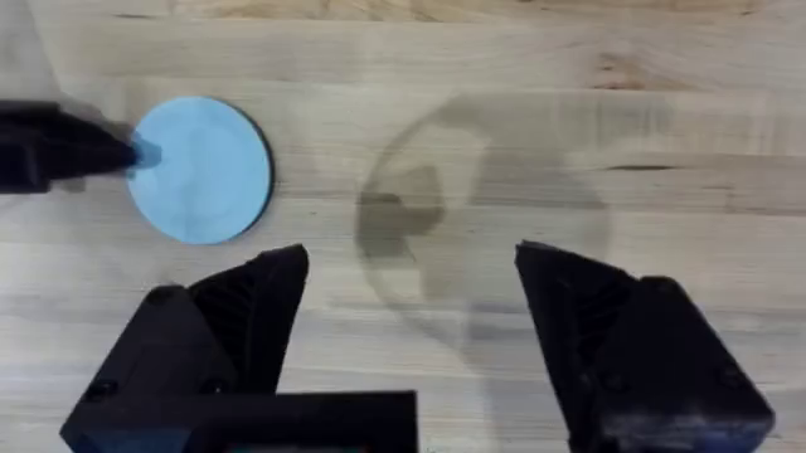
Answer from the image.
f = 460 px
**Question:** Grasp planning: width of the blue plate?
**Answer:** 0.112 metres

